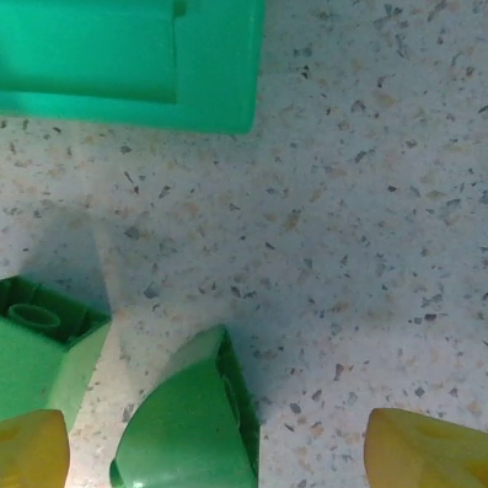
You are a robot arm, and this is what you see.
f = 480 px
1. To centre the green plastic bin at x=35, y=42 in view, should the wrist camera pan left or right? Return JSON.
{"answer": "left"}
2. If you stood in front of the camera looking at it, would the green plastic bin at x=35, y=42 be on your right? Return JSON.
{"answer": "yes"}
